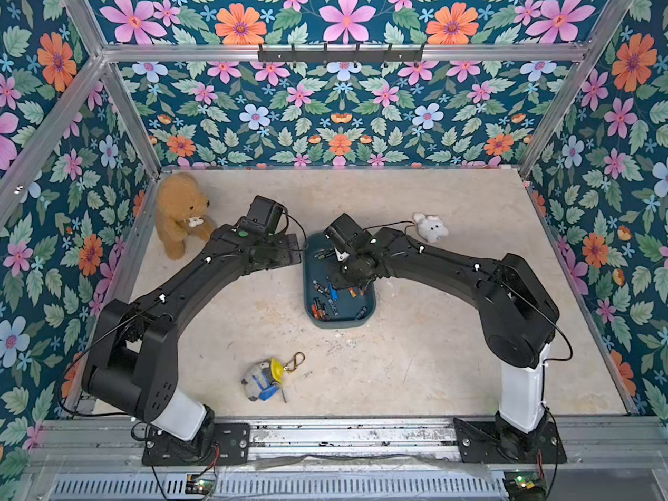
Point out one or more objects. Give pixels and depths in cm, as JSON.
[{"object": "keychain toy with yellow cap", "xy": [262, 379], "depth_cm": 79.1}]
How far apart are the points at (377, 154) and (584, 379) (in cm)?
77.6
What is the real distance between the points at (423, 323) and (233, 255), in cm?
53.6
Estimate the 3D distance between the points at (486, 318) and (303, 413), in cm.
47.1
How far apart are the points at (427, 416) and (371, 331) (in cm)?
20.1
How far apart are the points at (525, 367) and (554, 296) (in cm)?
55.1
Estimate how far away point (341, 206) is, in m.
1.14
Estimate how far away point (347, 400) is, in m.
0.81
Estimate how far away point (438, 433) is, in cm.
76.9
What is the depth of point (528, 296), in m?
0.52
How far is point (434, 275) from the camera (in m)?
0.58
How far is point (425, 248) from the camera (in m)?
0.61
